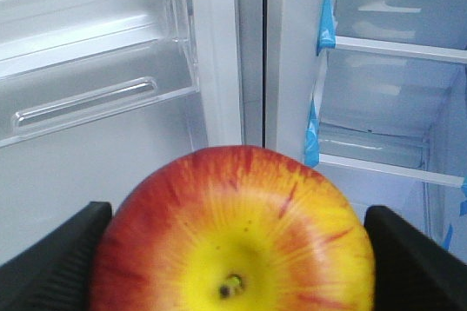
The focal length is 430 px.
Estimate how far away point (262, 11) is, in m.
0.36
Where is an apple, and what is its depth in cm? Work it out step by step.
Location: (235, 250)
Opposite edges: (97, 248), (370, 248)
Apparent size = 370 - 97 = 273 px
Real size ≈ 6.3 cm
Depth = focal length * real size / apparent size = 430 * 6.3 / 273 = 9.9 cm
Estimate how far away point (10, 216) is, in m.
0.39
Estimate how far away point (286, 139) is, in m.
0.58
